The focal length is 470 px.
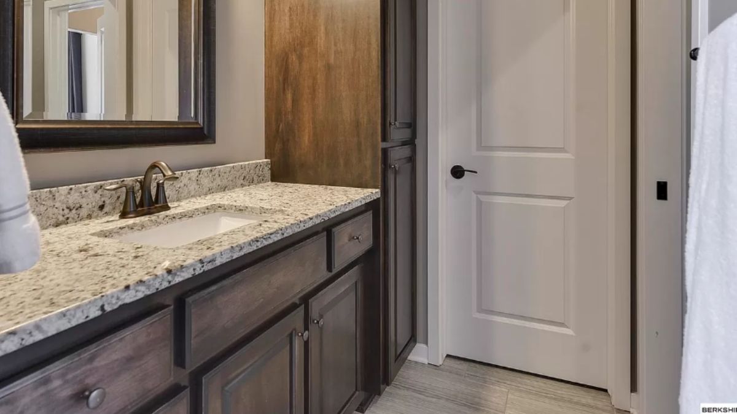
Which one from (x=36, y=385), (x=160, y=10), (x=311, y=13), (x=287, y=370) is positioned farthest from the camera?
(x=311, y=13)

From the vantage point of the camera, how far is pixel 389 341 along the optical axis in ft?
6.15

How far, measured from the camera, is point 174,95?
154cm

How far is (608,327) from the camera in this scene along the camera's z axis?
6.48 ft

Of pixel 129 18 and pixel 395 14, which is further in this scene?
pixel 395 14

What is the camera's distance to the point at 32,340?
55 centimetres

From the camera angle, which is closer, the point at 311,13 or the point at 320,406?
the point at 320,406

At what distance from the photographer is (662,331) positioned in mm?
1274

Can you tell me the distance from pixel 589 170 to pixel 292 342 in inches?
56.7

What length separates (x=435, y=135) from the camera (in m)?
2.14

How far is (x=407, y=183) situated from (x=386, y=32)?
25.4 inches

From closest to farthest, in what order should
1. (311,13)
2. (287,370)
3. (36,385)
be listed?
(36,385) → (287,370) → (311,13)

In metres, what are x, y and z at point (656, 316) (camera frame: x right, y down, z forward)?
(0.79, 0.30, 1.28)

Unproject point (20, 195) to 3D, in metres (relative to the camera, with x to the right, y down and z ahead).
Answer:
(-0.39, -0.01, 0.53)

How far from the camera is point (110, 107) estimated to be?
1315 millimetres

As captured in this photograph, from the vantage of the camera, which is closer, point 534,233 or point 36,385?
point 36,385

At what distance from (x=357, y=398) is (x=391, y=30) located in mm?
1381

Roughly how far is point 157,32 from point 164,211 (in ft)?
1.96

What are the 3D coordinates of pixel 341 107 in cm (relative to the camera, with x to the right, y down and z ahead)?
(-10, -38, 179)

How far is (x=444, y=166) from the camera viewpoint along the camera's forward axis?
2184 millimetres

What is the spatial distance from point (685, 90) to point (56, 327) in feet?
4.60

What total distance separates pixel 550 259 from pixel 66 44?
1919 millimetres

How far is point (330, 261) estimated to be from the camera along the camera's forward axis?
1384 millimetres
